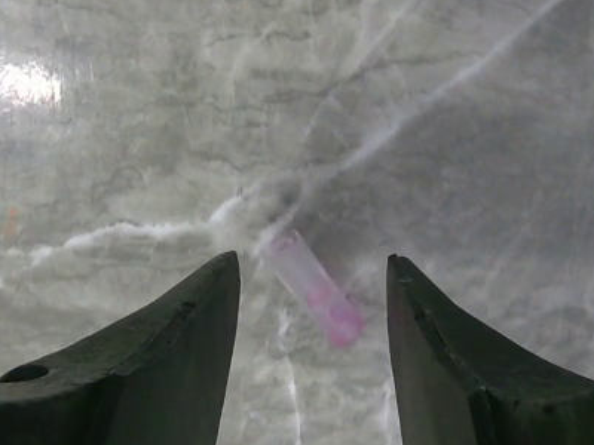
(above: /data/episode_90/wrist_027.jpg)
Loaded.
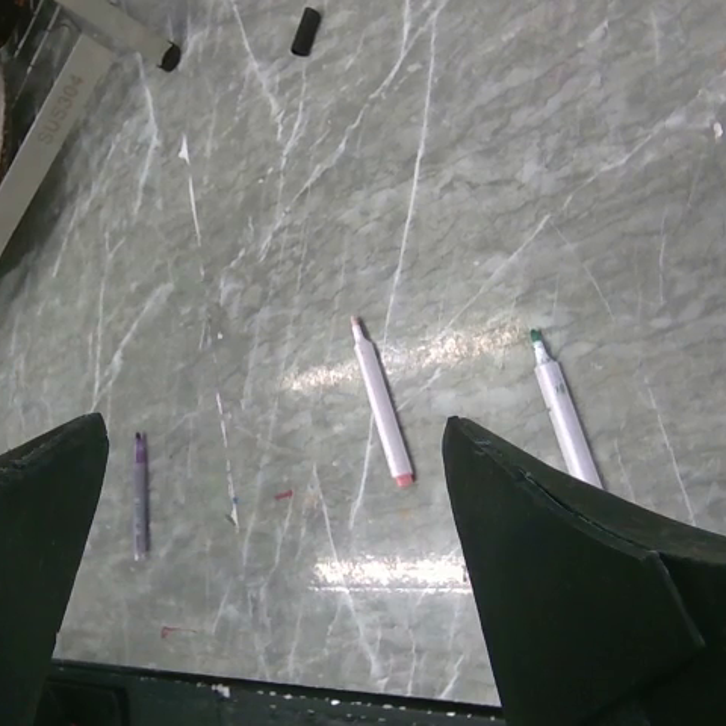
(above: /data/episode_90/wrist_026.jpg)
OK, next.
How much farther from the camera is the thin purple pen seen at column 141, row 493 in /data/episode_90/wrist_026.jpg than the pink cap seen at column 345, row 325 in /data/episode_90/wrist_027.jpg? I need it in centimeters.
30.8 centimeters.

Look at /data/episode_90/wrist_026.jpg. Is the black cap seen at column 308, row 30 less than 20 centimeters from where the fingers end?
No.

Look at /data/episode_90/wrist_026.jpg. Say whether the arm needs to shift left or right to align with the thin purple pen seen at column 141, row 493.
Left.

